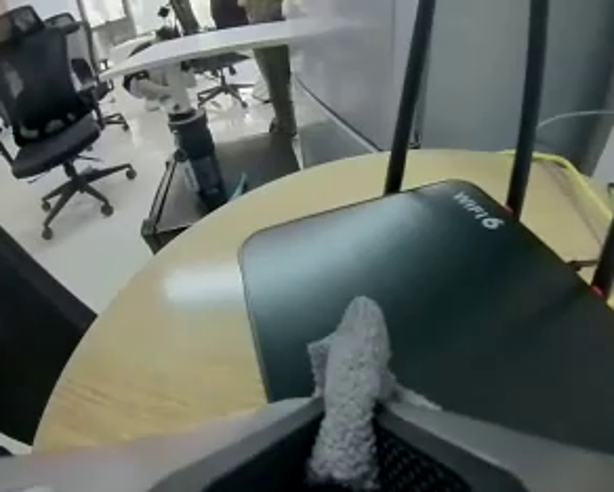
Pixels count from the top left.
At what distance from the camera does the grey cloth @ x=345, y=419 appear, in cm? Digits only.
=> 9.1
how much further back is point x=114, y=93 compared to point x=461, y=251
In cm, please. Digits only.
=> 289.2
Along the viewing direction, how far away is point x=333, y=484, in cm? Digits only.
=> 7.9
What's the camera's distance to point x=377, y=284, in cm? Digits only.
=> 15.7
